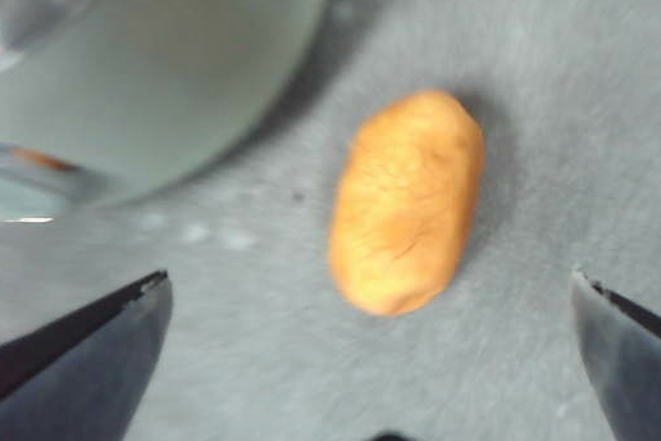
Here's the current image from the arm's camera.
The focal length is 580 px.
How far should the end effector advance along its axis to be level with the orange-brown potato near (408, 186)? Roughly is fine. Something like 3 inches.
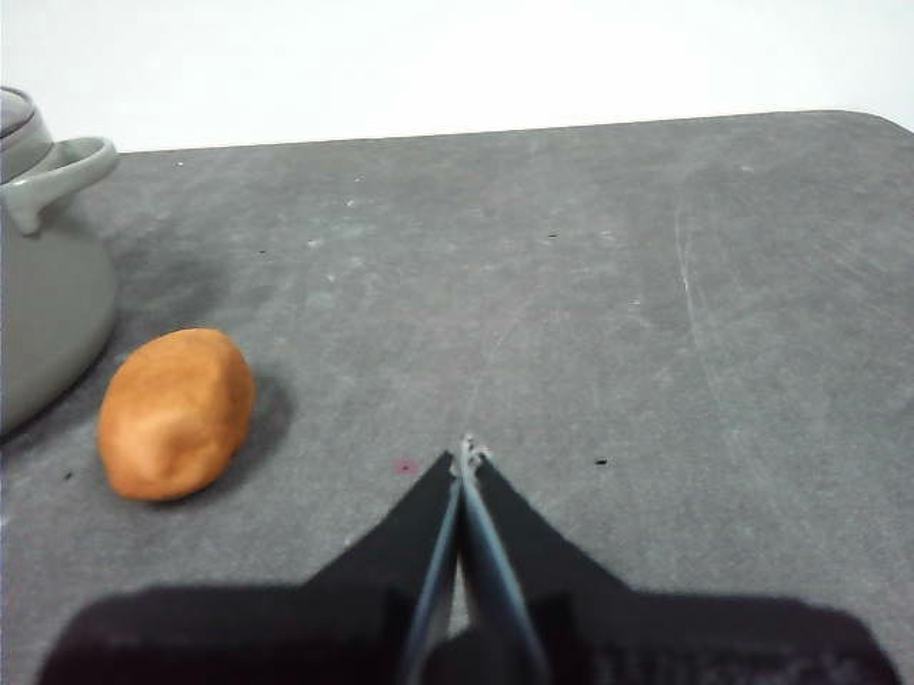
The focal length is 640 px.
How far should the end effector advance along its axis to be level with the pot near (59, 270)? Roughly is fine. Something like 8 inches.
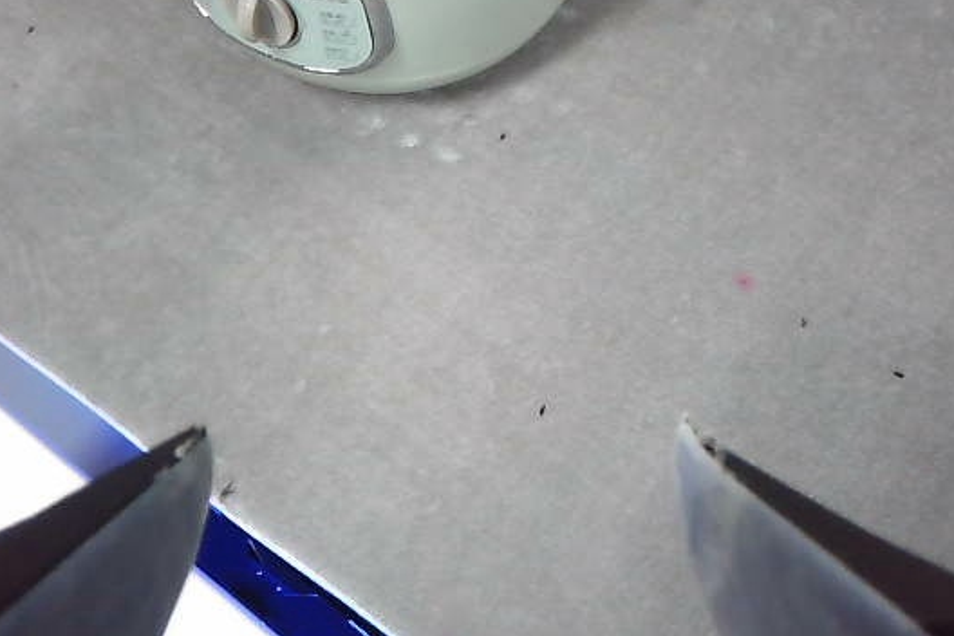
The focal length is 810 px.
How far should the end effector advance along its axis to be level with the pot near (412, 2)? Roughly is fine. Something like 12 inches.
